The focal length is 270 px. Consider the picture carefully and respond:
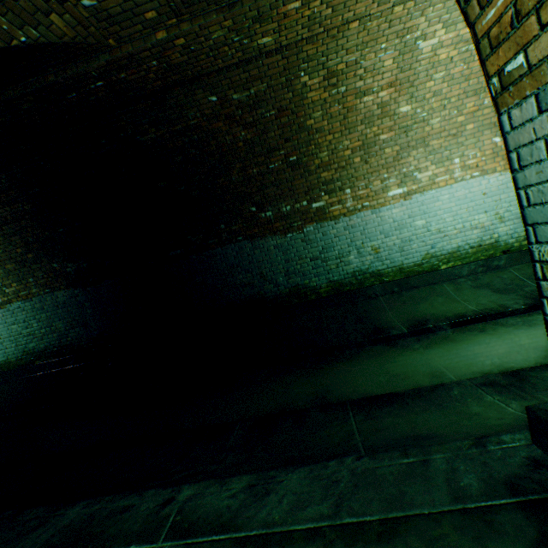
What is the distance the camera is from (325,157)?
18.3 ft

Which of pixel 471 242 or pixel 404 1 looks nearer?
pixel 404 1

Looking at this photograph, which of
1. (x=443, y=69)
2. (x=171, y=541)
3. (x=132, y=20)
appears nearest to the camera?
(x=171, y=541)

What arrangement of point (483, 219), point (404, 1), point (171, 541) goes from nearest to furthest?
point (171, 541)
point (404, 1)
point (483, 219)

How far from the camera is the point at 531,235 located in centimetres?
135

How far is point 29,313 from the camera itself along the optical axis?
22.7 ft

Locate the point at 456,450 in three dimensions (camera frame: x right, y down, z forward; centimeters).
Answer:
(111, 107, 166)

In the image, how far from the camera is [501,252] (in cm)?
563

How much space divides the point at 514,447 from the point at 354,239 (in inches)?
184

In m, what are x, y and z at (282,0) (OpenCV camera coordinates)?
(0.09, -3.19, 3.20)

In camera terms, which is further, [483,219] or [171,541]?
[483,219]

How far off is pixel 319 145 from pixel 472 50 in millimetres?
2822

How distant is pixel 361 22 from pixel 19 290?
911 cm

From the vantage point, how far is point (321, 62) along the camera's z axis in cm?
439

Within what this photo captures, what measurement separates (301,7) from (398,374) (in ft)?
15.6

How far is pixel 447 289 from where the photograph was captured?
5.43 metres

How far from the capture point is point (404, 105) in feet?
16.8

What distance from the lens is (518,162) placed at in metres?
1.31

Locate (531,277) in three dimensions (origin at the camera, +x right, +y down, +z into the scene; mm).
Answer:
(4780, 72, 5090)

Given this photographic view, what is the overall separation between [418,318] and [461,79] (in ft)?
14.3

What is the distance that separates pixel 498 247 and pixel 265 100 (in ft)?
17.8

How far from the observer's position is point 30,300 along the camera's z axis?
22.5 ft
